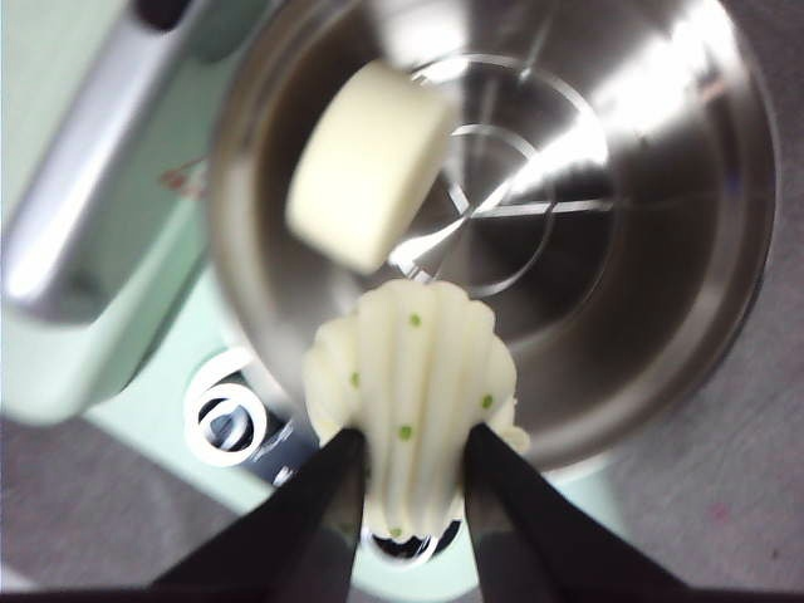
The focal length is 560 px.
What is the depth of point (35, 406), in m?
0.226
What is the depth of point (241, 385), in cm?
23.3
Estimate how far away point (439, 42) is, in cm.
18.7
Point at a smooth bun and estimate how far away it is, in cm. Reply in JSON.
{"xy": [371, 165], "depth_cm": 16.5}
